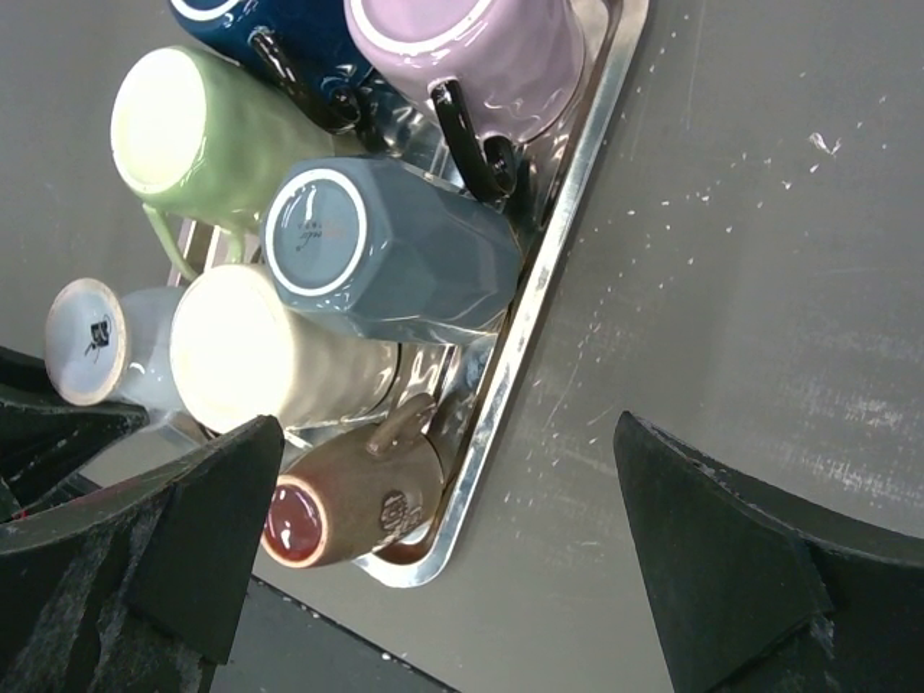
Which one, the green mug at (207, 137) or the tray at (469, 378), is farther from the gripper's fingertips?
Answer: green mug
So if the tray at (469, 378) were to go to where the brown mug at (367, 487) is, what's that move in the camera's left/right, up/down and forward/back? Report lengths in mm.
Answer: 48 left; 48 down; 45 back
